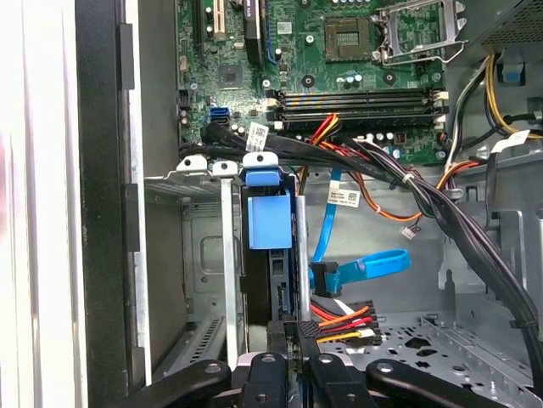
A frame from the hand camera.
Prompt: Depth reading at the disk @ (x=267, y=224)?
Response: Judging by eye, the disk @ (x=267, y=224) is 16.7cm from the camera.

Prompt: From where this photo was taken, how far away is the spot at pixel (x=36, y=22)?
Response: The depth of the spot at pixel (x=36, y=22) is 33.1cm.

Prompt: The spot at pixel (x=491, y=107) is how far from the camera?
Response: The spot at pixel (x=491, y=107) lies at roughly 28.3cm from the camera.

Prompt: Give the 3D distance separating the disk @ (x=267, y=224) and the spot at pixel (x=145, y=241).
Response: The segment joining the disk @ (x=267, y=224) and the spot at pixel (x=145, y=241) has a length of 5.9cm.

Prompt: Estimate the real-world distance between the spot at pixel (x=174, y=148) and the spot at pixel (x=528, y=179).
Response: distance from the spot at pixel (x=174, y=148) to the spot at pixel (x=528, y=179) is roughly 25.2cm

Prompt: Depth reading at the spot at pixel (x=528, y=179)?
Response: In this image, the depth of the spot at pixel (x=528, y=179) is roughly 21.0cm.

Prompt: In this picture, how far from the camera is the spot at pixel (x=232, y=297)?
Response: Judging by eye, the spot at pixel (x=232, y=297) is 16.9cm from the camera.

Prompt: Tell me the distance from the camera to the spot at pixel (x=490, y=349).
Response: In this image, the depth of the spot at pixel (x=490, y=349) is roughly 25.2cm.

